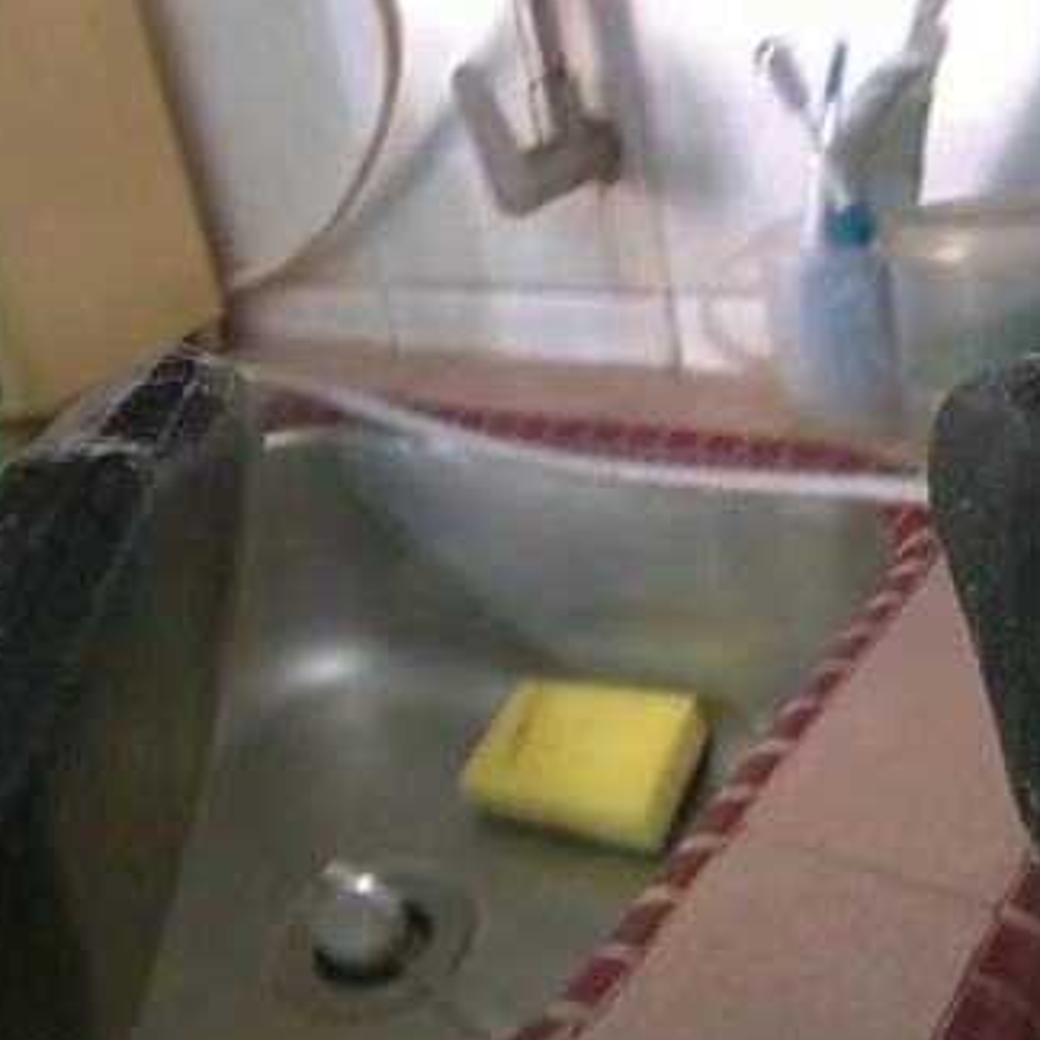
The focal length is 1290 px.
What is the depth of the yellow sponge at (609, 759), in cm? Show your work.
Actual size ≈ 9.5 cm
Opposite edges: (491, 729), (687, 779)
Size in pixels = √((687 − 491)² + (779 − 729)²) = 202 px
Depth = focal length × actual size ÷ size in pixels = 1290 × 9.5 ÷ 202 = 60.7 cm
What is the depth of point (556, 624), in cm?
61.3
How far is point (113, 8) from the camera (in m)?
0.733
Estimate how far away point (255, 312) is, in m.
0.813
